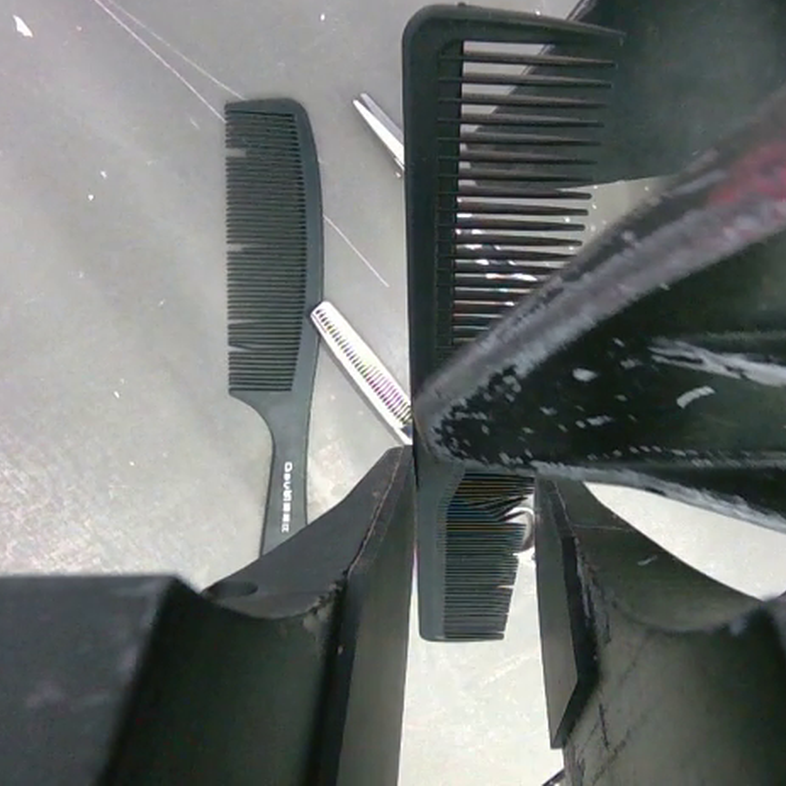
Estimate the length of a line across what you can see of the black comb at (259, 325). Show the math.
Physical size ~ 3.1 cm
Edges: (229, 326), (309, 325)
Apparent size = sqrt((309 - 229)**2 + (326 - 325)**2) = 80 px
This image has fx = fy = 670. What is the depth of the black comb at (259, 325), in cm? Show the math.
Distance from the camera = focal length * physical size / apparent size = 670 * 3.1 / 80 = 26.0 cm
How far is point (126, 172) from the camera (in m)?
0.240
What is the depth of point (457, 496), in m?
0.150
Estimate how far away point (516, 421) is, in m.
0.081
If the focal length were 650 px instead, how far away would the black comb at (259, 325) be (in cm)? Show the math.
Distance from the camera = focal length * physical size / apparent size = 650 * 3.1 / 80 = 25.2 cm
